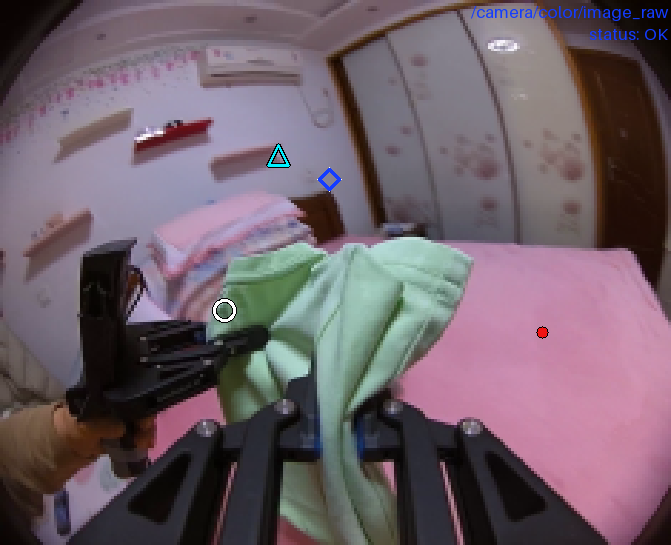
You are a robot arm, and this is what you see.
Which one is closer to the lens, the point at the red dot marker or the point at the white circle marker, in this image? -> point at the white circle marker
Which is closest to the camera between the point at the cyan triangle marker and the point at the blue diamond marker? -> point at the cyan triangle marker
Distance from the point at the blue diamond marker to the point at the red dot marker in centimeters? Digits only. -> 194.2
